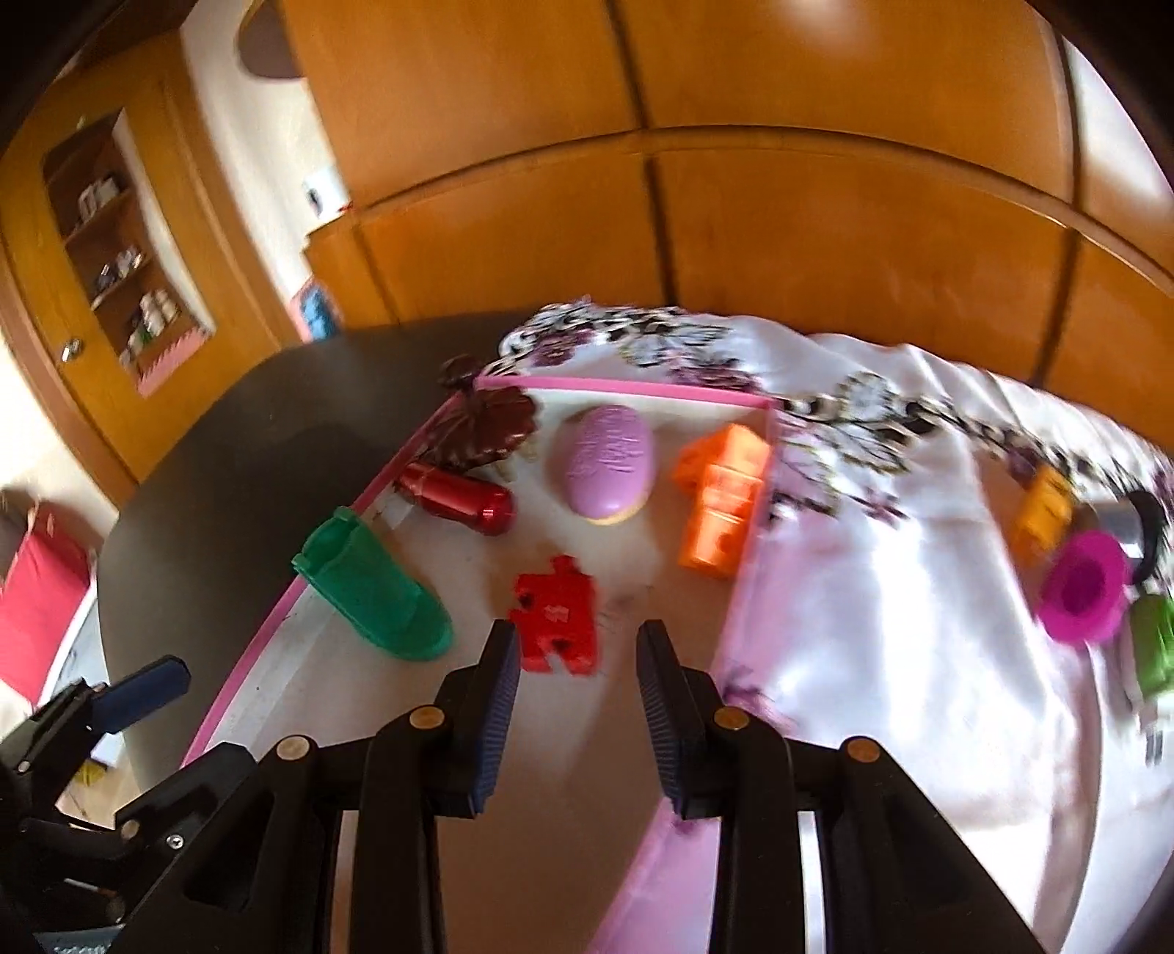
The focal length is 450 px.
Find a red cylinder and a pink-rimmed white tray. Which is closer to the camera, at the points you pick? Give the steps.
Red cylinder: at (460, 500), depth ≈ 21.2 cm
Pink-rimmed white tray: at (625, 387), depth ≈ 23.7 cm
Comparison: 21.2 < 23.7
Answer: red cylinder
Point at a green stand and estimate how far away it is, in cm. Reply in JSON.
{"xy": [374, 588], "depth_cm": 17.1}
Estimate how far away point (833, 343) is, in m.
0.280
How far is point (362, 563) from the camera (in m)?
0.164
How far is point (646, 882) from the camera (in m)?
0.108
